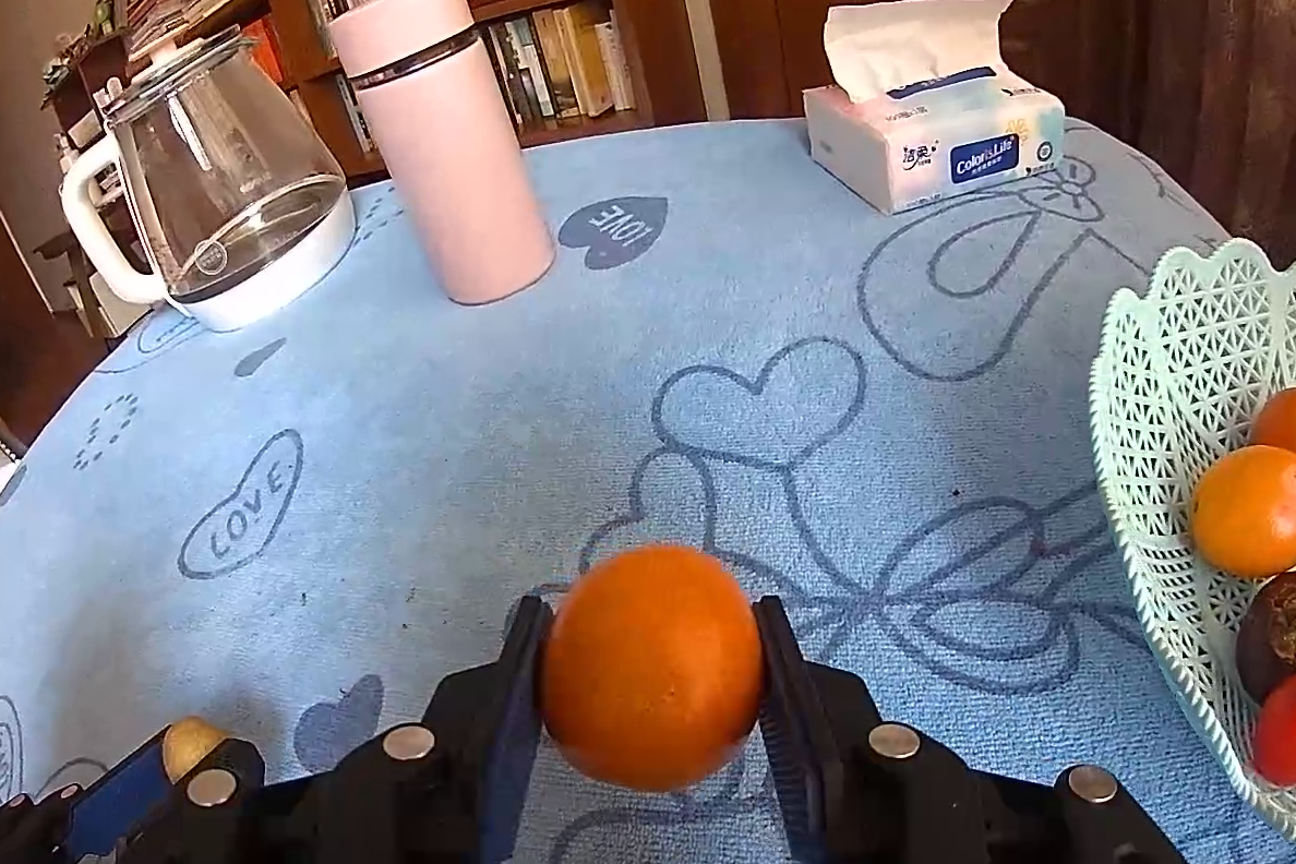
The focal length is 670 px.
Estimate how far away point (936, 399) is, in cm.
21.7
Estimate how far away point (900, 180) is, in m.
0.294
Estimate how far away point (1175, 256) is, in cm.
15.8
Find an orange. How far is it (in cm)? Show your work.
Position in the image: (655, 647)
Opposite edges: (541, 667), (760, 667)
Apparent size = 760 - 541 = 219 px
Real size ≈ 3.4 cm
Distance = focal length * real size / apparent size = 670 * 3.4 / 219 = 10.4 cm
